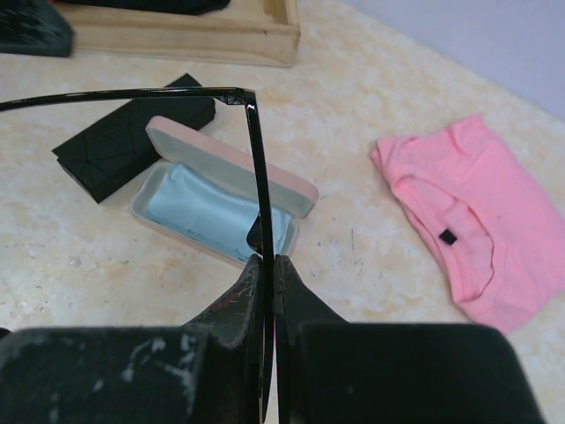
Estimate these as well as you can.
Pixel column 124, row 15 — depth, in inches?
14.9 inches
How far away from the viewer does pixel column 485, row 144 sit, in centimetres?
43.7 centimetres
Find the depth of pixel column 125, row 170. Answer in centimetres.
33.2 centimetres
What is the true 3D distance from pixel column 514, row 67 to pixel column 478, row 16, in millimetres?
95 millimetres
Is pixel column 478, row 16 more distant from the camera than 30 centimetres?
yes
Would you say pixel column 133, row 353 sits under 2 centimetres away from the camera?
no
